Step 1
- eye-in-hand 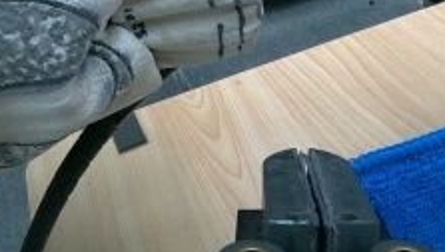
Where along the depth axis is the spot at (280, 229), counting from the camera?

Roughly 0.08 meters.

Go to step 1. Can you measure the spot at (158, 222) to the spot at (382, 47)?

Close to 0.22 meters.

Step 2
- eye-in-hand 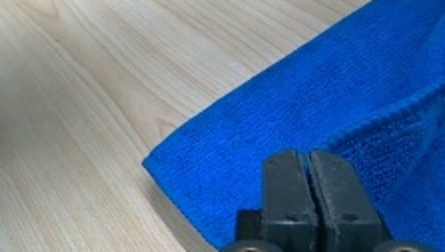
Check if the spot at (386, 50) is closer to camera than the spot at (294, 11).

yes

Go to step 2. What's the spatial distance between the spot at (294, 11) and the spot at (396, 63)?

Roughly 0.08 meters in a straight line.

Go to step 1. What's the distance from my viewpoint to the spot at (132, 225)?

Approximately 0.26 meters.

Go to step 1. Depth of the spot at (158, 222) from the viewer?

0.26 meters.

